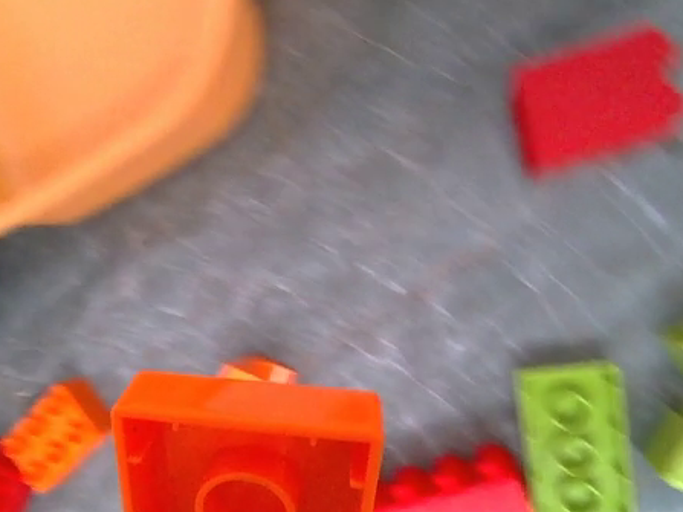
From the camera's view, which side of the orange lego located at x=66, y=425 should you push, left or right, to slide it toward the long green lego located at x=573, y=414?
left

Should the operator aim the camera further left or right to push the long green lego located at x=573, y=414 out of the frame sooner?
left

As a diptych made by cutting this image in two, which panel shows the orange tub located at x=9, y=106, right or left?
left

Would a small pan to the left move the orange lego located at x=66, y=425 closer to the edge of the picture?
no

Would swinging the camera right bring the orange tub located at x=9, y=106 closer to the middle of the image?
no

